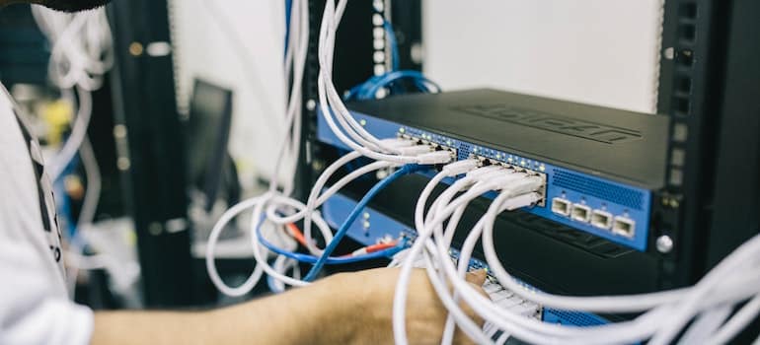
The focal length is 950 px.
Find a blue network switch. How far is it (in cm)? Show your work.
Location: (560, 194)
Opposite edges: (320, 117), (648, 221)
Apparent size = √((648 − 320)² + (221 − 117)²) = 344 px
True size ≈ 32.7 cm
Distance = focal length × true size ÷ apparent size = 950 × 32.7 ÷ 344 = 90.3 cm
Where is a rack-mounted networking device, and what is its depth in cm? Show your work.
Location: (542, 146)
Opposite edges: (320, 116), (660, 184)
Apparent size = √((660 − 320)² + (184 − 116)²) = 347 px
True size ≈ 37.5 cm
Distance = focal length × true size ÷ apparent size = 950 × 37.5 ÷ 347 = 102.7 cm
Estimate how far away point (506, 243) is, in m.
1.022
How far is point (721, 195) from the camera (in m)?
0.811
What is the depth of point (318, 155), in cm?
130.6
